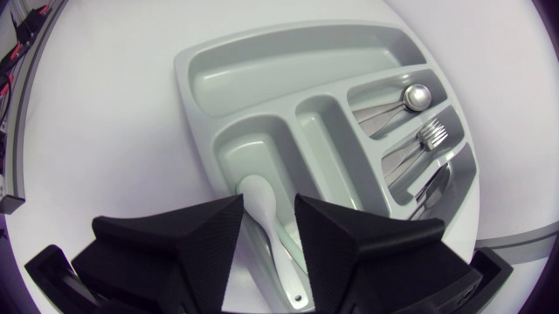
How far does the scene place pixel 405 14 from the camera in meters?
0.393

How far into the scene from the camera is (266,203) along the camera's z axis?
0.152 metres

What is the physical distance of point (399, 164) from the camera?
0.203 meters

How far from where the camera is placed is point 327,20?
191 mm

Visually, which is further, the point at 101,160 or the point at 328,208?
the point at 101,160

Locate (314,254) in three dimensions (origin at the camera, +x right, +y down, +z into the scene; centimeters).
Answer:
(1.8, 4.6, 7.5)

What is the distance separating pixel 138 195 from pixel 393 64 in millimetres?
402

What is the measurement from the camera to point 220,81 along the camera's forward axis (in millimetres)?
189

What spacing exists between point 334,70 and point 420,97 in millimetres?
150

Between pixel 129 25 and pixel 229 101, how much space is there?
0.210 meters

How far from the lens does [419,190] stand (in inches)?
7.00

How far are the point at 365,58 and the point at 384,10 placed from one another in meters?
0.302

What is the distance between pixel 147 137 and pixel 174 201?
0.212ft

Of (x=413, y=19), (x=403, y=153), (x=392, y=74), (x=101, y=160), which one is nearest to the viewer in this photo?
(x=101, y=160)

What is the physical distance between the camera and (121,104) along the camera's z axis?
159mm

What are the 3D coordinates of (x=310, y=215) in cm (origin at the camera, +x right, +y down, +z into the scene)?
(1.6, 2.9, 7.9)

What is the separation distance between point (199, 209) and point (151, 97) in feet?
0.505

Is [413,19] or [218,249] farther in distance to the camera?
[413,19]

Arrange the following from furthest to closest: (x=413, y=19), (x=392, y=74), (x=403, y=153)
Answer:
(x=413, y=19) > (x=403, y=153) > (x=392, y=74)

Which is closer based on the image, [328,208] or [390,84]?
[328,208]

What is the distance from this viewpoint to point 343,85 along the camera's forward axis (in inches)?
6.44

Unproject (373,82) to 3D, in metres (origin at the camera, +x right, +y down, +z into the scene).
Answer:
(0.105, -0.066, 0.177)

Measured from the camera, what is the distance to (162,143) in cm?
15.8
